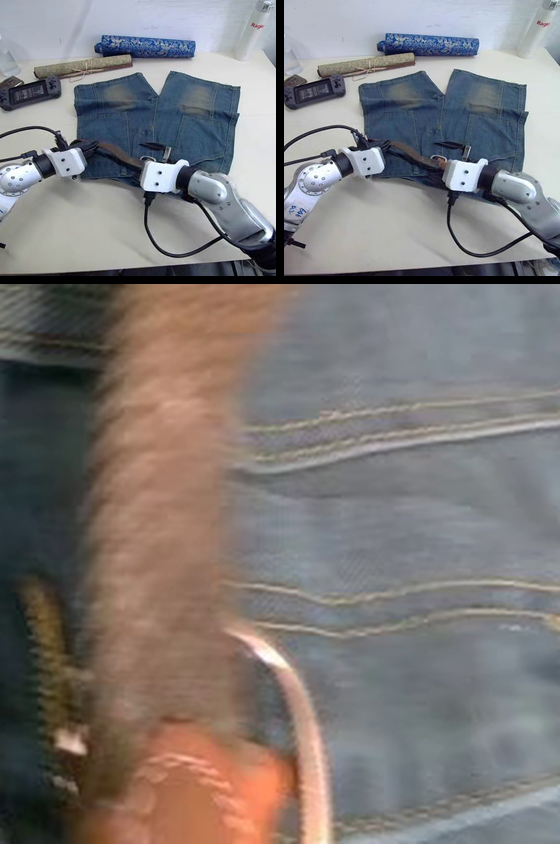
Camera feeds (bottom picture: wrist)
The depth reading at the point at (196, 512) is 13.5cm.
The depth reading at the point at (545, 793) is 19.9cm.
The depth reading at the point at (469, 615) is 20.6cm.
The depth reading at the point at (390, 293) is 23.6cm.
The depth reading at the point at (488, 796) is 18.9cm.
